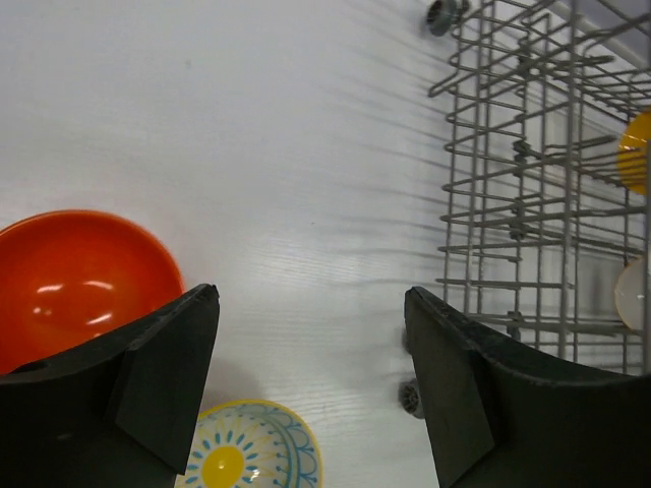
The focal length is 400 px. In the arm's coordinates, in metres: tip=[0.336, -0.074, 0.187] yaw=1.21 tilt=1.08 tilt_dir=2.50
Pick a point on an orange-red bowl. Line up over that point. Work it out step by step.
Orange-red bowl: pixel (84, 271)
Where the gripper would land: (214, 296)
Offset right in the image ≈ -0.086 m
Offset up in the image ≈ 0.015 m
Image right, in the arm's axes = (cos(yaw), sin(yaw)) = (cos(1.21), sin(1.21)) = (0.353, 0.936)
Image up, in the arm's axes = (-sin(yaw), cos(yaw)) = (-0.936, 0.353)
Move = offset right × image right + offset up × image up = -0.086 × (0.353, 0.936) + 0.015 × (-0.936, 0.353) = (-0.044, -0.075) m
Goal = tip + move = (0.336, -0.074) + (-0.044, -0.075) = (0.292, -0.149) m
Length of the move = √((-0.044)² + (-0.075)²) = 0.087 m
Lined up before moving (within 0.02 m)? 0.087 ≥ 0.02, so no
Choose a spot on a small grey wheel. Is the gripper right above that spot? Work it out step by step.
Small grey wheel: pixel (408, 391)
Where the gripper would land: (214, 296)
Offset right in the image ≈ 0.176 m
Offset up in the image ≈ -0.089 m
Image right, in the arm's axes = (cos(yaw), sin(yaw)) = (cos(1.21), sin(1.21)) = (0.353, 0.936)
Image up, in the arm's axes = (-sin(yaw), cos(yaw)) = (-0.936, 0.353)
Move = offset right × image right + offset up × image up = 0.176 × (0.353, 0.936) + (-0.089) × (-0.936, 0.353) = (0.145, 0.133) m
Goal = tip + move = (0.336, -0.074) + (0.145, 0.133) = (0.481, 0.059) m
Length of the move = √(0.145² + 0.133²) = 0.197 m
Lined up (within 0.02 m)? 0.197 ≥ 0.02, so no
